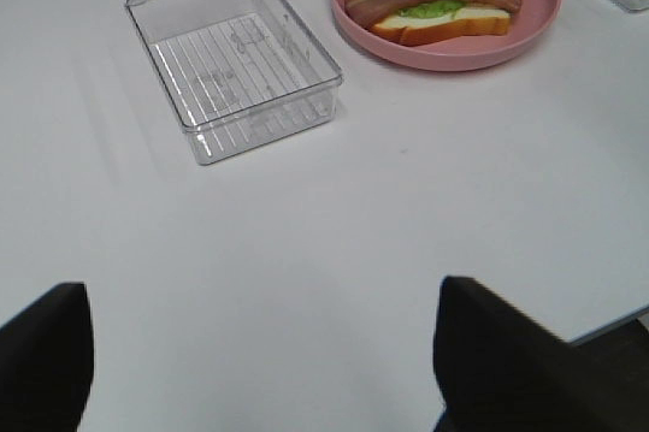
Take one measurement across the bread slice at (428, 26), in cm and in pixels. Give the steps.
Actual size ~ 12.0 cm
Edges: (375, 34), (510, 16)
Size in the image = sqrt((510 - 375)**2 + (34 - 16)**2) = 136 px
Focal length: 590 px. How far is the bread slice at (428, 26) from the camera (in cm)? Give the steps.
Distance = focal length * actual size / size in the image = 590 * 12.0 / 136 = 52.1 cm
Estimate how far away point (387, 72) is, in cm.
53.3
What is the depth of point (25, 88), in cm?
55.1
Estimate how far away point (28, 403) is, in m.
0.091
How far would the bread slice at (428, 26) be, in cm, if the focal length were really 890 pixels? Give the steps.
Distance = focal length * actual size / size in the image = 890 * 12.0 / 136 = 78.5 cm
